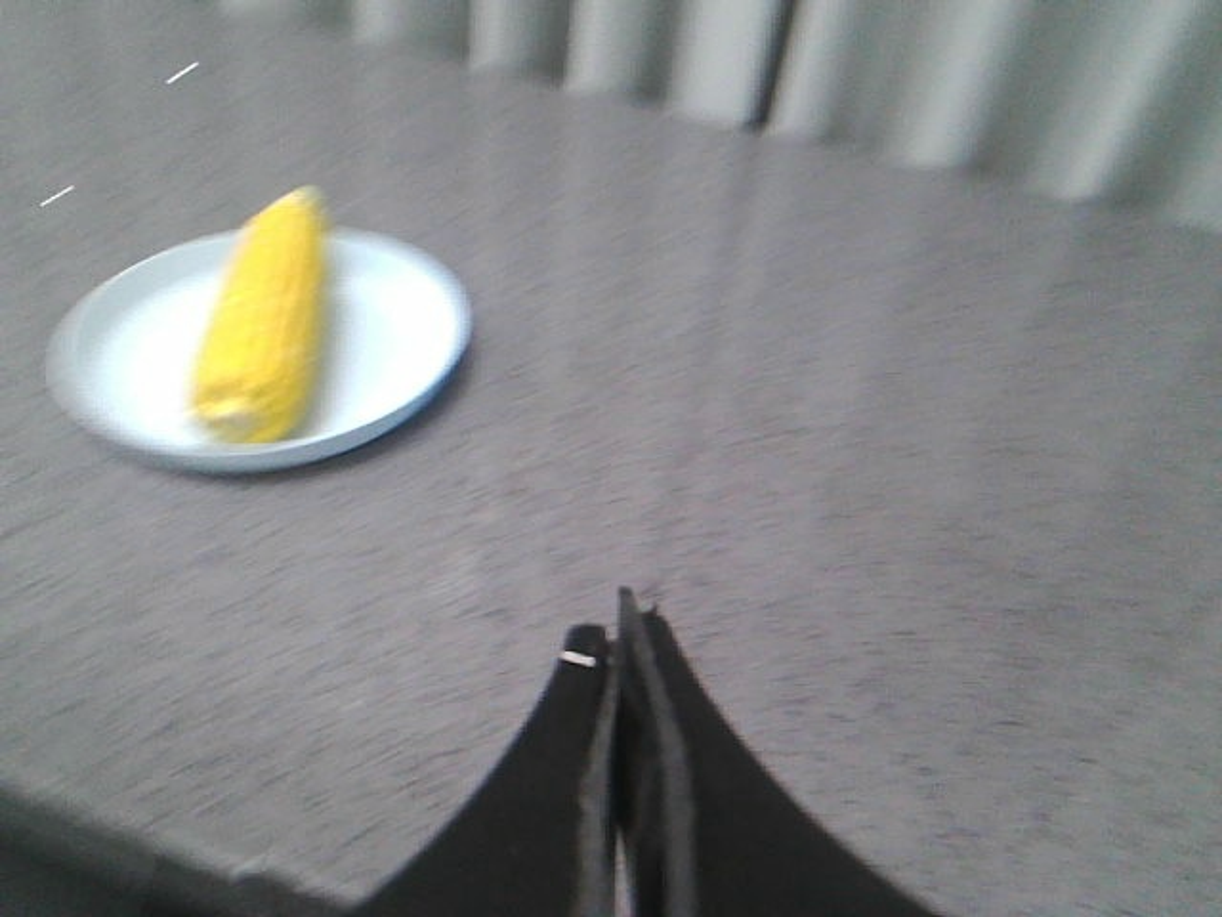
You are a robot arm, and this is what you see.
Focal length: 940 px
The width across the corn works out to 50 millimetres.
